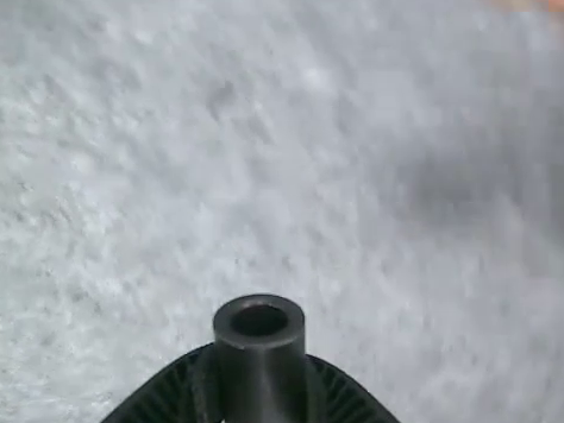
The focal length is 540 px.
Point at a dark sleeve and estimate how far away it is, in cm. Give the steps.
Location: (261, 397)
Opposite edges: (221, 385), (305, 378)
Size in the image = √((305 − 221)² + (385 − 378)²) = 84 px
True size ≈ 1.9 cm
Distance from the camera = focal length × true size ÷ size in the image = 540 × 1.9 ÷ 84 = 12.2 cm
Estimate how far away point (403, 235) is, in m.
0.19
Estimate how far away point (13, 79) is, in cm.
16.7
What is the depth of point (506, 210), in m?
0.18
